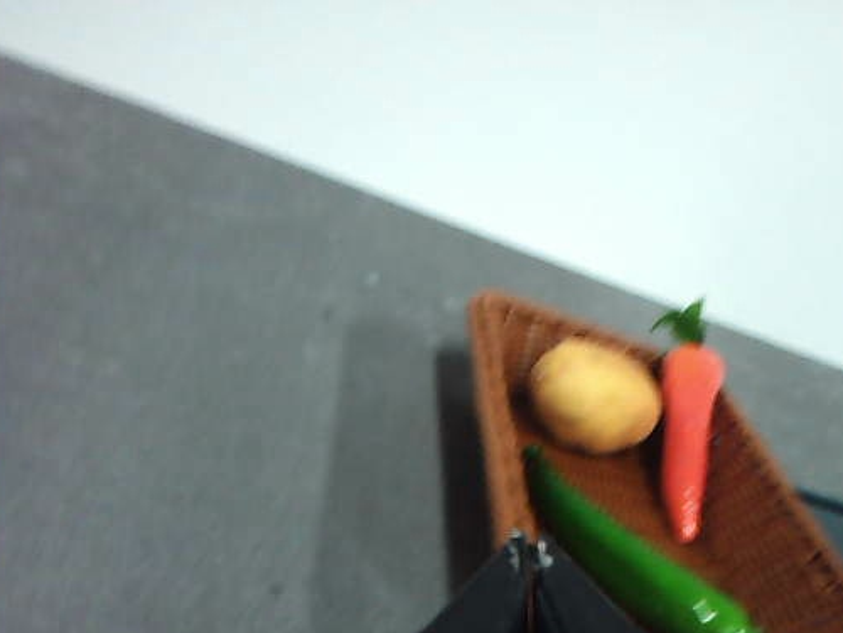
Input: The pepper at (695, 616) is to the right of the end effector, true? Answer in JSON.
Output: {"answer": true}
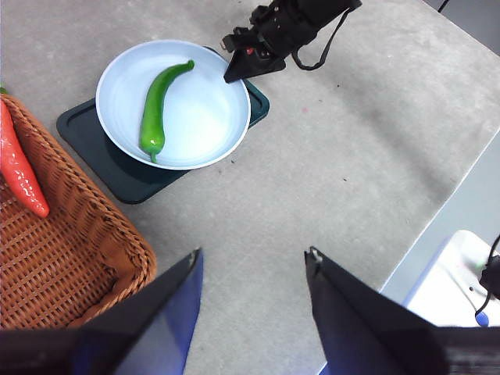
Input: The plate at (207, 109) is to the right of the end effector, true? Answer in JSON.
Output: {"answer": false}
